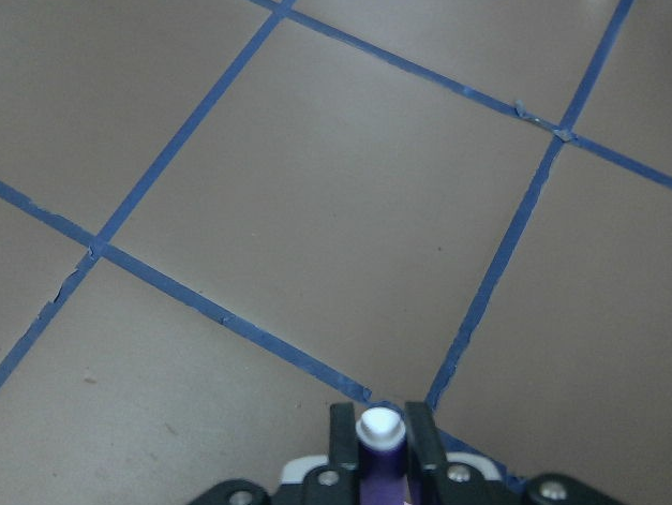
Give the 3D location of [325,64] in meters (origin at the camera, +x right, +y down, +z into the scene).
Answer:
(-0.008, -0.149, 0.395)

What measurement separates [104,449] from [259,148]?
22.3cm

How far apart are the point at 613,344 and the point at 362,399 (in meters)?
0.165

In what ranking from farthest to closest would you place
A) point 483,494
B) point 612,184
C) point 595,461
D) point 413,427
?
point 612,184
point 595,461
point 413,427
point 483,494

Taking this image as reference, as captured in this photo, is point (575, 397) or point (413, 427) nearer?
point (413, 427)

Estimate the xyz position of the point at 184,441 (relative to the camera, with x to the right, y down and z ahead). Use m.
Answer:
(-0.090, 0.113, 0.297)

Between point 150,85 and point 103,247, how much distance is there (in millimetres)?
136

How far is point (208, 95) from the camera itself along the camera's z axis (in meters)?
0.385

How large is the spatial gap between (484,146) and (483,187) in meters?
0.034

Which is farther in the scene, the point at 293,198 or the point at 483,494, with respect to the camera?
the point at 293,198

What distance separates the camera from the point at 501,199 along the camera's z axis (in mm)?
353

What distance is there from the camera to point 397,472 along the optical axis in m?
0.115

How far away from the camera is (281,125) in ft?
1.231

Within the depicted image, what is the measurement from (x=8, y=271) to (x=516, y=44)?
414 mm

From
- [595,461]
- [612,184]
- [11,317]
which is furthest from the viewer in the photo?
[612,184]

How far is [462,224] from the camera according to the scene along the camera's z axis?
34.6 cm

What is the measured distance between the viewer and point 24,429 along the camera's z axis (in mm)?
300

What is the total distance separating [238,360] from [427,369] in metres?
0.119

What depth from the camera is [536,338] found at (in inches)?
12.52

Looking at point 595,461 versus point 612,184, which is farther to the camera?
point 612,184

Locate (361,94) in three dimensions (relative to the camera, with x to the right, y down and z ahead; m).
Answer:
(0.020, -0.122, 0.385)

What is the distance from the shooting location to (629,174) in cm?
36.0

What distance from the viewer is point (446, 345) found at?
31.7cm
